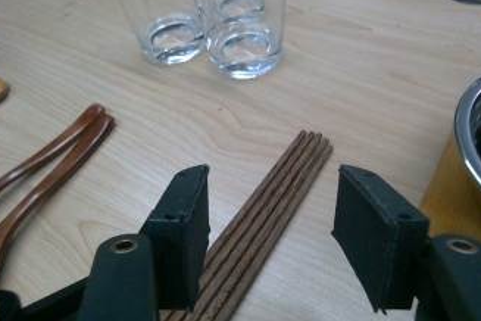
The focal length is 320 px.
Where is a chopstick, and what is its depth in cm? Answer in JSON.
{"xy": [243, 246], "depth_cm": 17.7}
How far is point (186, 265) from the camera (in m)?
0.076
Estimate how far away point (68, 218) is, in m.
0.205
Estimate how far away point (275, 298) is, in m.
0.164
